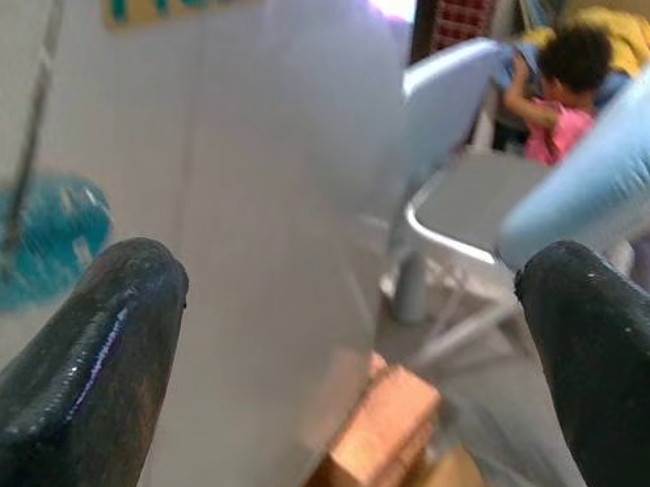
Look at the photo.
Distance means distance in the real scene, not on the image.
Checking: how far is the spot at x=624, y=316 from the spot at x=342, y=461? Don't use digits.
Seven hundred sixteen millimetres
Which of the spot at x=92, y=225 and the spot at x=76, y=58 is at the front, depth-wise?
The spot at x=76, y=58
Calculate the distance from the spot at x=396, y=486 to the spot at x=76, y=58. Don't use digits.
Seven hundred seventy-two millimetres
